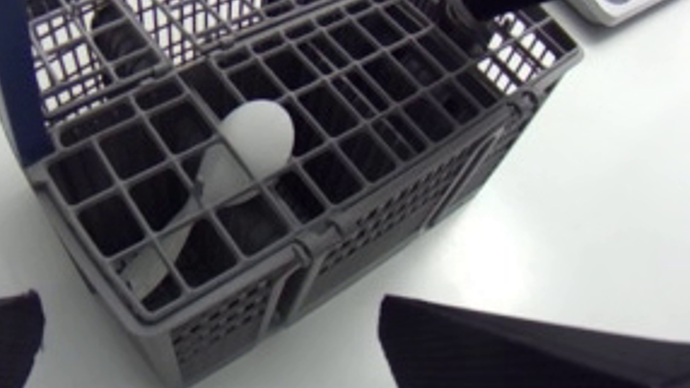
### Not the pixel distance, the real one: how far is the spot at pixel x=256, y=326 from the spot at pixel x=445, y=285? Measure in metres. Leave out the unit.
0.119

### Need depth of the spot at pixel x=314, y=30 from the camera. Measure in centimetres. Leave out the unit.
19.5

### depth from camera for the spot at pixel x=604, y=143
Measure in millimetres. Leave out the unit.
372

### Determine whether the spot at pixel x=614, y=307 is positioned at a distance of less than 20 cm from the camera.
no

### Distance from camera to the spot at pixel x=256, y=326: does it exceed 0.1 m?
yes

